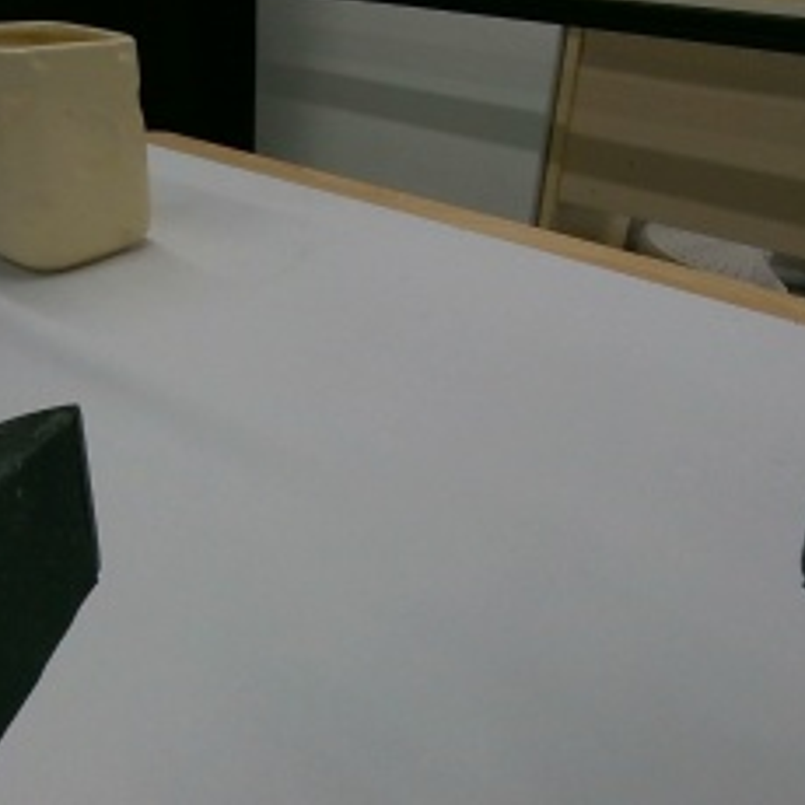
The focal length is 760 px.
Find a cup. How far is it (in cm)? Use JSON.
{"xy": [43, 138], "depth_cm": 35.8}
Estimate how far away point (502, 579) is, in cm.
22.4
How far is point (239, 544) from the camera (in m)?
0.23
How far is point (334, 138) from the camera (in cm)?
179.4
